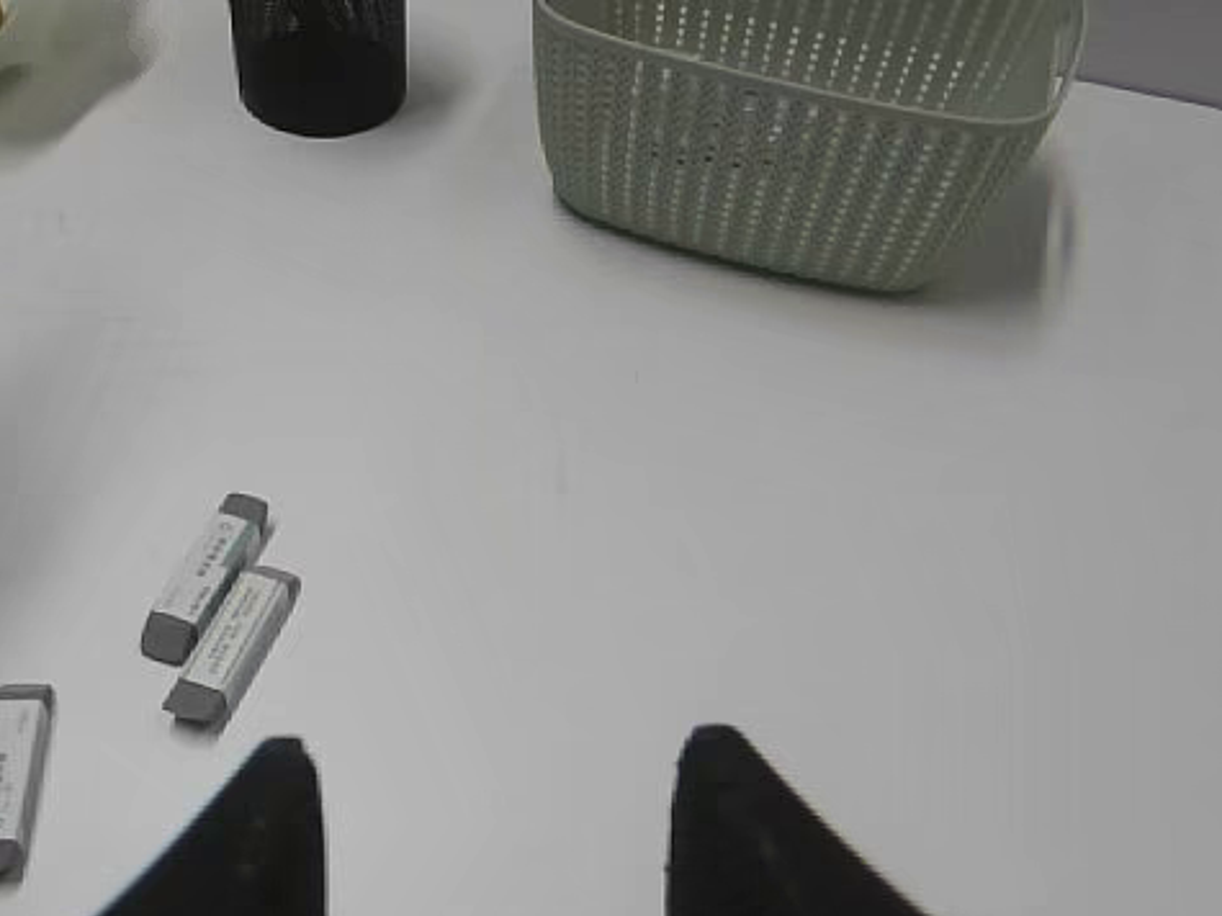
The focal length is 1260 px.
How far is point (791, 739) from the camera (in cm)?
36.9
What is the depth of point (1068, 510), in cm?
42.9
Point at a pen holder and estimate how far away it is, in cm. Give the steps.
Position in the image: (312, 57)
Opposite edges: (237, 69), (405, 69)
Apparent span = 405 - 237 = 168 px
True span ≈ 7.1 cm
Distance = focal length × true span / apparent span = 1260 × 7.1 / 168 = 53.2 cm
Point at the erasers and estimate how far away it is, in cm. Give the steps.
Position in the image: (207, 575)
Opposite edges: (154, 659), (258, 499)
Apparent span = √((258 - 154)² + (659 - 499)²) = 191 px
True span ≈ 6.2 cm
Distance = focal length × true span / apparent span = 1260 × 6.2 / 191 = 40.9 cm
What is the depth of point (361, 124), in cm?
54.6
